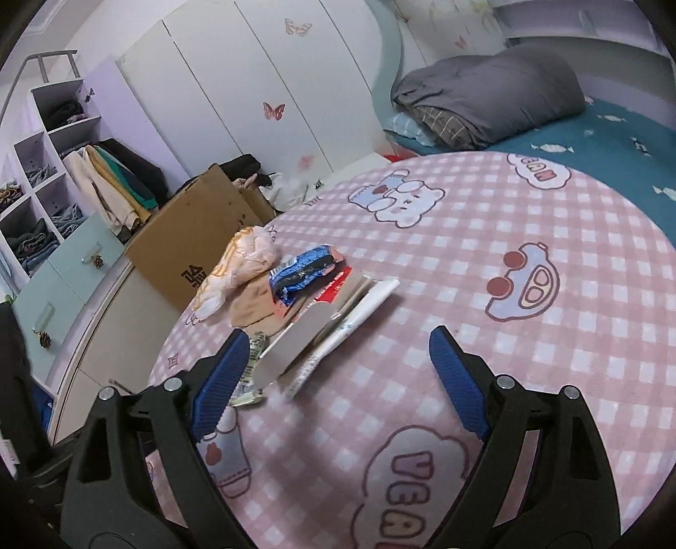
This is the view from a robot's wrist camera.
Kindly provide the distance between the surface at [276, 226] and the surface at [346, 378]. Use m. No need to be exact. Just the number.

0.28

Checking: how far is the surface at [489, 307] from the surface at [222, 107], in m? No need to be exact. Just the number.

1.50

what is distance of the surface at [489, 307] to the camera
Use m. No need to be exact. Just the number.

0.14

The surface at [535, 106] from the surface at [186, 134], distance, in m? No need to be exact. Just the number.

1.70

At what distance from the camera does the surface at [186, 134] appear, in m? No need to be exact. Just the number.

1.17

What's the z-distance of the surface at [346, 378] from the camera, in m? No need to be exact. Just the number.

0.15

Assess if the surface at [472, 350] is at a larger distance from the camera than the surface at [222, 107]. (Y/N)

N

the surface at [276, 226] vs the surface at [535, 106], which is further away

surface at [535, 106]

